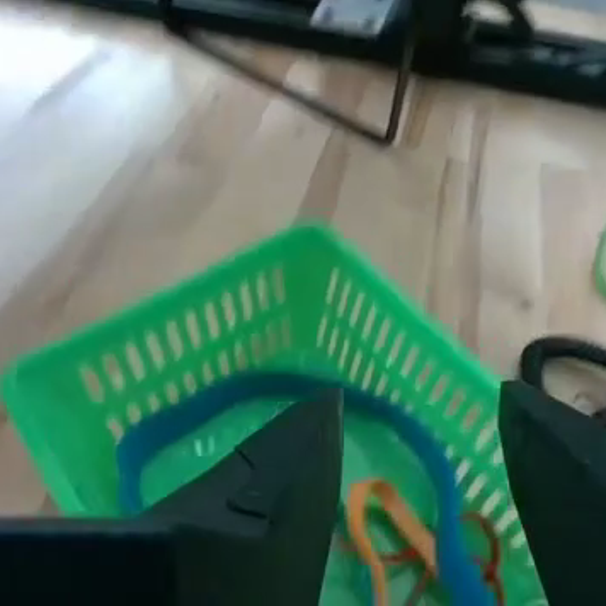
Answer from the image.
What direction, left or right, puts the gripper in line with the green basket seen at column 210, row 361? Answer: left
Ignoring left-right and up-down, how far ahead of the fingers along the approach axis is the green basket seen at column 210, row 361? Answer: 8.3cm
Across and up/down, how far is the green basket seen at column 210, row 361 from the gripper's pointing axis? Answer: left: 7.0cm / down: 3.2cm
